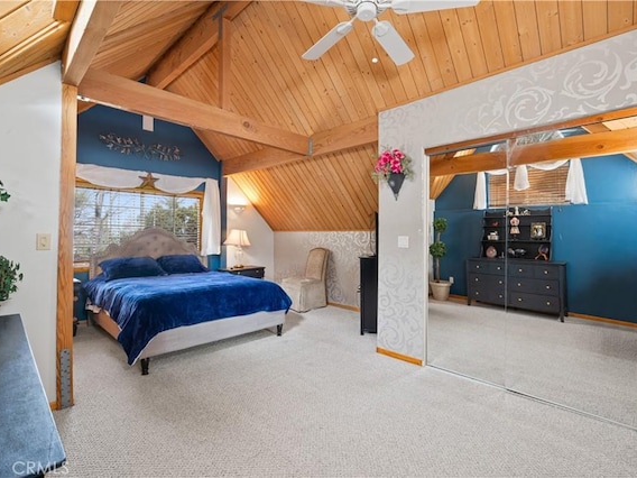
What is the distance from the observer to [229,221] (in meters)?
6.45

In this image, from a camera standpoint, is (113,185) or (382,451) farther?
(113,185)

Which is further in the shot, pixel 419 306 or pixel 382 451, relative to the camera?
pixel 419 306

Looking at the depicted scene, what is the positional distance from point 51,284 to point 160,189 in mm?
3311

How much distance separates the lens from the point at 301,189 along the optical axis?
5.53m

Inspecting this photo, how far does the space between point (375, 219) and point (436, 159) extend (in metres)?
1.79

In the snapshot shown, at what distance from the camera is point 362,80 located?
11.4 ft

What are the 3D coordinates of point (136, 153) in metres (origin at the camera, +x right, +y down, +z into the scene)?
(-2.79, -1.32, 5.31)

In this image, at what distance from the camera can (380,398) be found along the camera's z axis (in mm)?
2550

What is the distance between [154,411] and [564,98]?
370 cm

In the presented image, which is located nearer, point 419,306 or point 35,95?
point 35,95

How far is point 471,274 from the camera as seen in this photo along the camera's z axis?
11.1 feet

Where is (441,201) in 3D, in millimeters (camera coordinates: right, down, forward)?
(1216, -371, 3269)

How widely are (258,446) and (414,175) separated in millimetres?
2574

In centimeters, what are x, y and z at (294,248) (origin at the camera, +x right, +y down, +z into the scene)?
(-46, 19, 666)

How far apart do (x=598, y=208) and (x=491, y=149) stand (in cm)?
93

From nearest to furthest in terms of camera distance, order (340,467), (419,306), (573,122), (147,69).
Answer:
(340,467) < (573,122) < (419,306) < (147,69)

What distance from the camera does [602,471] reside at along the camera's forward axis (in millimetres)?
1738

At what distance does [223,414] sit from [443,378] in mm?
1838

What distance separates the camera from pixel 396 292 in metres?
3.42

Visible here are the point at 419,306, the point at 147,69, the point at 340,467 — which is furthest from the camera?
the point at 147,69

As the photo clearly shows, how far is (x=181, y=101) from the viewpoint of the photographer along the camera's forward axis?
3259 mm

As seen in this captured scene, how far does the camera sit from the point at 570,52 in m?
2.35
